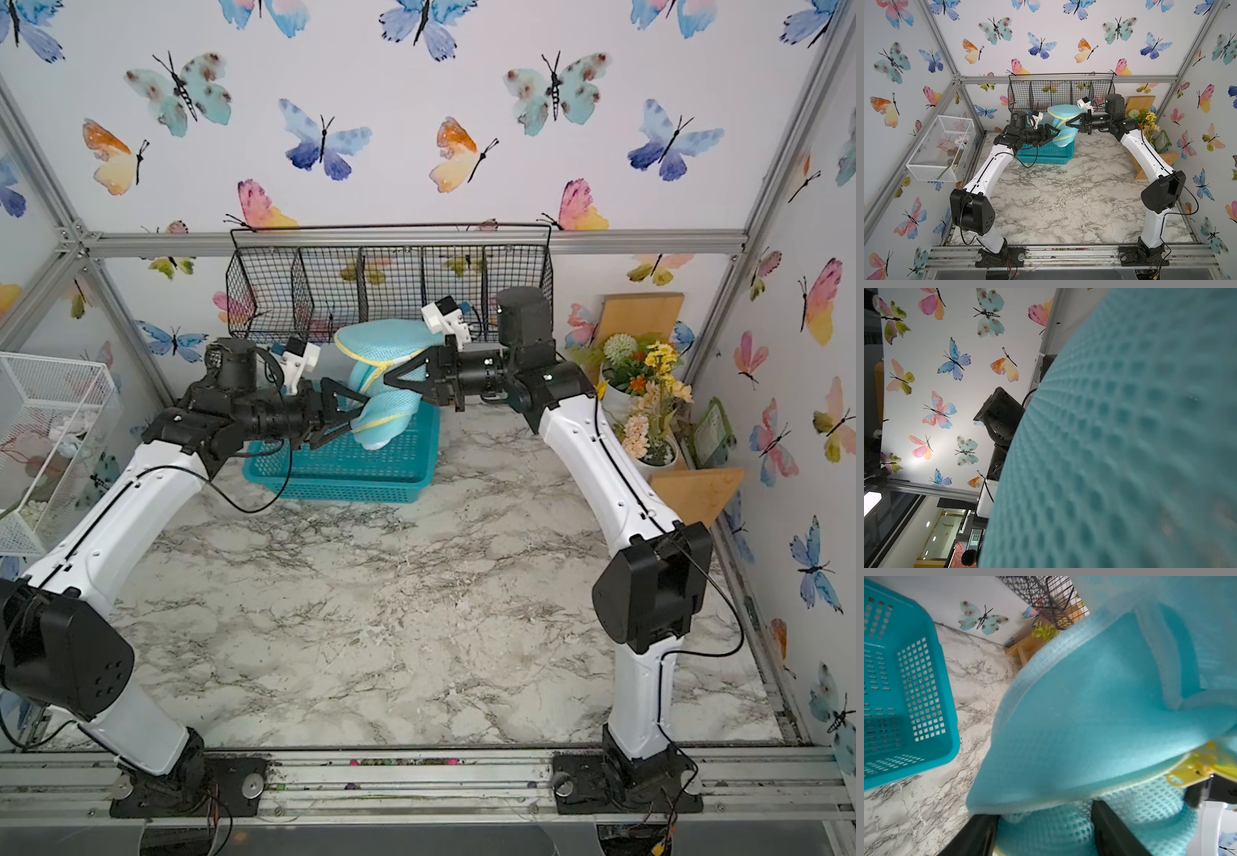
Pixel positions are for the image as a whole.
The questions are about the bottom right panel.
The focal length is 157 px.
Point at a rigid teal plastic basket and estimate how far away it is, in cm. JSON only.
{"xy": [878, 672], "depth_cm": 28.5}
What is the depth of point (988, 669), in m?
0.512
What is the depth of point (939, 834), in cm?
31.4
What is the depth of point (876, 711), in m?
0.274
